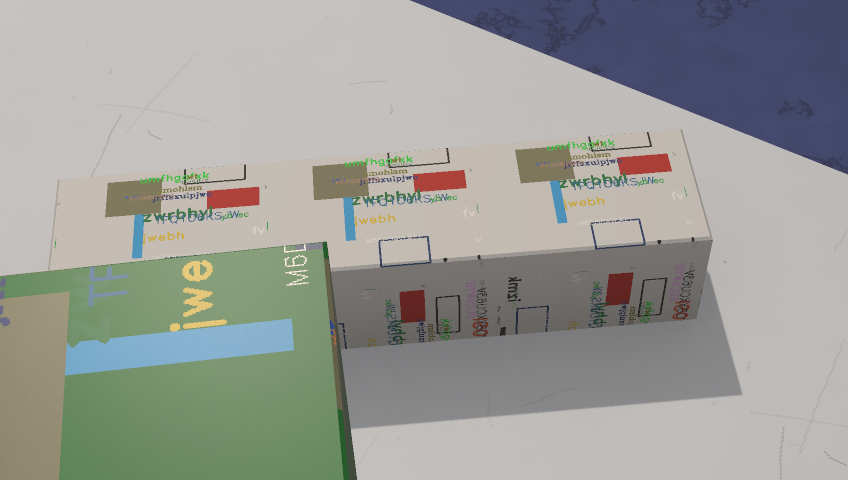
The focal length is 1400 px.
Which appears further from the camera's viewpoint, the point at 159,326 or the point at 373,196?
the point at 373,196

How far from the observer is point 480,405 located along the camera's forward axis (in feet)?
1.383

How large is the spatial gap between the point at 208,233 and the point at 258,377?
0.613 feet

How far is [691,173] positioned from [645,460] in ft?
0.287

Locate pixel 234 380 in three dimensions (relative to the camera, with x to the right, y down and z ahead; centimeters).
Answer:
(-3.1, 2.3, 23.2)

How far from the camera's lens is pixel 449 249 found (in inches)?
16.05

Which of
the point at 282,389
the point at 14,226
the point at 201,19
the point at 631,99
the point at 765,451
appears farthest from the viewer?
the point at 201,19

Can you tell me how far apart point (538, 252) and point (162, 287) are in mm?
180

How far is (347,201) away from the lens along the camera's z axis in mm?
421

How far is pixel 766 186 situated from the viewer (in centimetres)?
47.4

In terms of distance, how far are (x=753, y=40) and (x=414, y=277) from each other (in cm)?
155.9

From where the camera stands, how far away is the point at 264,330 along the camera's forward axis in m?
0.239

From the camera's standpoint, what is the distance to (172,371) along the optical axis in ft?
0.767

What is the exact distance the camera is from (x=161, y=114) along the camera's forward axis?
0.504m

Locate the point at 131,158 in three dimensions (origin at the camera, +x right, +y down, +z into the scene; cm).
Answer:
(-10.3, -2.9, 49.0)

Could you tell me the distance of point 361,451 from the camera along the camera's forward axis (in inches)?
16.24

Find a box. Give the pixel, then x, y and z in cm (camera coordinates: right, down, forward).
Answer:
[433, 232], at (0.3, -0.2, 41.2)

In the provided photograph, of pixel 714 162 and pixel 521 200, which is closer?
pixel 521 200
